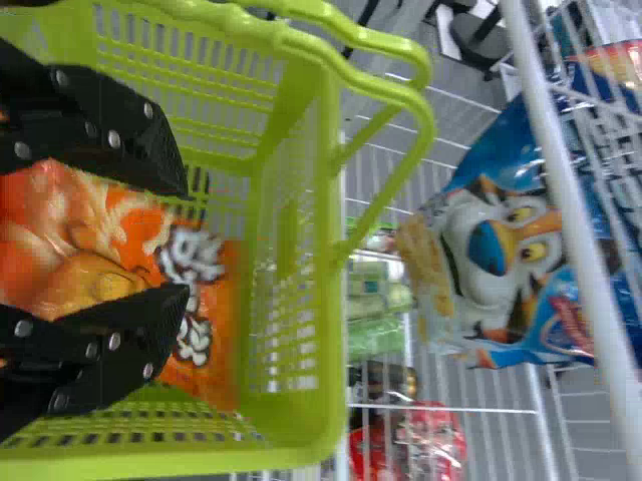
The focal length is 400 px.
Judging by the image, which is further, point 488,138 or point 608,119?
point 488,138

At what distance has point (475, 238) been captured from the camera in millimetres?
383

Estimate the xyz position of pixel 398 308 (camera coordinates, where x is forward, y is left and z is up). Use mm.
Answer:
(709, -131, -126)

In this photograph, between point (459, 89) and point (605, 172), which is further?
point (459, 89)

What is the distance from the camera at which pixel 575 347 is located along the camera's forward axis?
31.4 cm

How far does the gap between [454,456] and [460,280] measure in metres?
0.23

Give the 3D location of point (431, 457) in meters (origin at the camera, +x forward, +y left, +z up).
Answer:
(0.451, -0.122, -0.253)

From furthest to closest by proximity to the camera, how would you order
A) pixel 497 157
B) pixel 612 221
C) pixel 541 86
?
pixel 497 157
pixel 612 221
pixel 541 86

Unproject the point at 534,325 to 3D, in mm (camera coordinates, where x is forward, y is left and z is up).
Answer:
(334, -178, -74)

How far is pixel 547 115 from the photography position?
20.2 cm

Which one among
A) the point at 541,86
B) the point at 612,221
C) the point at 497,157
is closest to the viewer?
the point at 541,86

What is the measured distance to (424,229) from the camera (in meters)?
0.44

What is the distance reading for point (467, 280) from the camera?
384 millimetres

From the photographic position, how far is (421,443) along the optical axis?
454mm

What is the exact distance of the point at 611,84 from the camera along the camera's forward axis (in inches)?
12.95

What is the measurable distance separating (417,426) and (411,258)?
201 millimetres

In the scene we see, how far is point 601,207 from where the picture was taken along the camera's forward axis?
1.026ft

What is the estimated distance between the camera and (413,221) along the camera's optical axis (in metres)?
0.46

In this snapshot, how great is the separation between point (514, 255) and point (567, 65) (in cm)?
17.6

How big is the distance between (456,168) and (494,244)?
120mm

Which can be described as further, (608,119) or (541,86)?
(608,119)

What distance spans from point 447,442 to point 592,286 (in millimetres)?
375

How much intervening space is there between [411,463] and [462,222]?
277 mm
